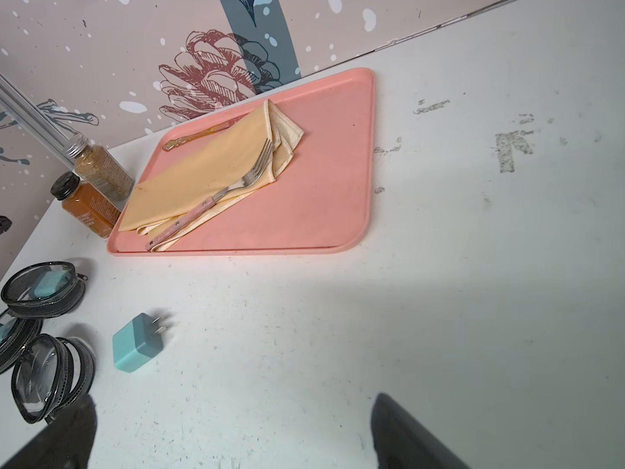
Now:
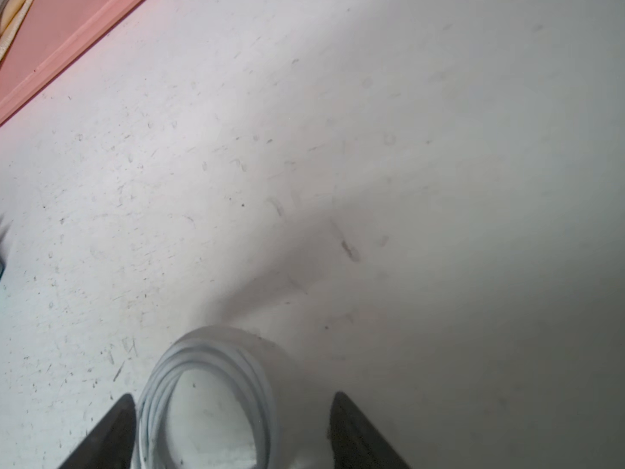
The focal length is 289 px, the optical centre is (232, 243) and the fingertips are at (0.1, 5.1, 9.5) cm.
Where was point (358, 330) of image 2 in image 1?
out of view
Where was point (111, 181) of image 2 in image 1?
[258, 347]
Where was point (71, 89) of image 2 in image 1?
[250, 268]
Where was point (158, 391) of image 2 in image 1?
out of view
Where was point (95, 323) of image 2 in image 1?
[216, 434]
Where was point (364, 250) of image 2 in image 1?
out of view
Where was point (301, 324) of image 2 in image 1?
out of view
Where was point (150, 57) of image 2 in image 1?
[308, 289]
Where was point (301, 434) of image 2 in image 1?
out of view
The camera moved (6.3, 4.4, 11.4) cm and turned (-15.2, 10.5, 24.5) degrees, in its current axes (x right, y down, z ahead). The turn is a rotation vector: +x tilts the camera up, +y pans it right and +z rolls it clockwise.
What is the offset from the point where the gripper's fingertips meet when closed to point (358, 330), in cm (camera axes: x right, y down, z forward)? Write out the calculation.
Match in image 1: out of view, so can't triangulate
Depth by eye ≈ 9.8 cm
Right of the camera ≈ 4.2 cm
Down from the camera ≈ 2.7 cm
Offset = (right, down, depth) − fingertips = (4.2, 2.7, 9.8) − (0.1, 5.1, 9.5) = (4.1, -2.4, 0.3) cm
Between the fingers? no
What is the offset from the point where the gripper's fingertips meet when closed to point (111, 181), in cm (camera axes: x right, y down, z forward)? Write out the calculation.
Match in image 1: (258, 347)
Lens distortion: small
With the camera's turn undone = (258, 347) rotated by (15.2, -10.5, -24.5) degrees = (229, 260)
Disparity in x = 229 − 111 = 118 px
Pixels from centre = 229 − 232 = -3 px
Depth = (focal length × move right − pixels from centre × move ahead) / disparity = (289 × 6.3 − (-3) × 11.4) / 118 = (1820.7 − (-34.2)) / 118 = 1854.9 / 118 = 15.7 cm
Right of the camera ≈ -6.6 cm
Down from the camera ≈ -3.2 cm
Offset = (right, down, depth) − fingertips = (-6.6, -3.2, 15.7) − (0.1, 5.1, 9.5) = (-6.7, -8.3, 6.2) cm
Between the fingers? no
